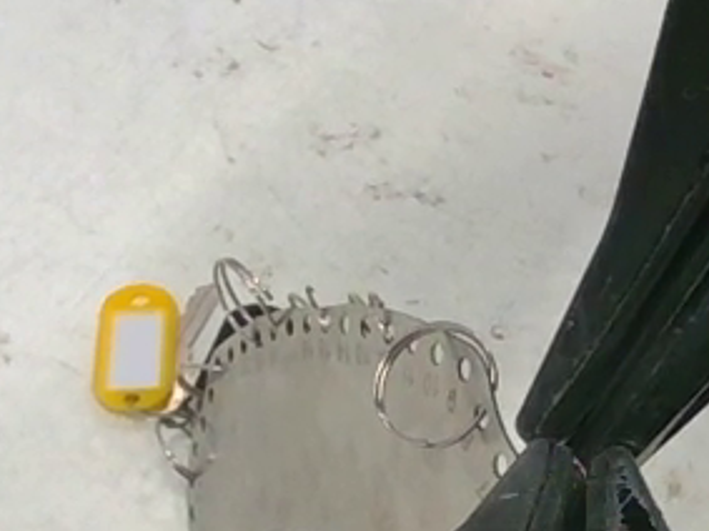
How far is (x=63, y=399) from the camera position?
0.34m

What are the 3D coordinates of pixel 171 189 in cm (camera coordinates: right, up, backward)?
(-5.9, 2.5, -39.9)

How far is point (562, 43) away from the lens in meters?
0.49

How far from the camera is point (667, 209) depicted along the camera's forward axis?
13.4cm

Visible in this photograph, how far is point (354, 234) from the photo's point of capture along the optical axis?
1.310ft

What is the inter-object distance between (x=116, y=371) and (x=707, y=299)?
23.8 cm

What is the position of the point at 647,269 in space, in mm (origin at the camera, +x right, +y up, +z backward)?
(38, 0, -138)

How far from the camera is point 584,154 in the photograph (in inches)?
17.71

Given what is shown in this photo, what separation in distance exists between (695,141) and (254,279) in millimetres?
248

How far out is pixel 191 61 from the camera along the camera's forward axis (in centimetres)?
44.2

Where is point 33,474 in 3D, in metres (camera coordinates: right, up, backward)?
(-0.085, -0.058, -0.322)

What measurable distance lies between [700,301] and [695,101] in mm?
26

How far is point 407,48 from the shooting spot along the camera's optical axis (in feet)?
1.55

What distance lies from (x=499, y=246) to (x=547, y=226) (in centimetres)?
2.4

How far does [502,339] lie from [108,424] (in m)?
0.13

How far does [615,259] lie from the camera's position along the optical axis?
0.14 meters

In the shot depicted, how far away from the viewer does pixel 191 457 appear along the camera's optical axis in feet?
1.05
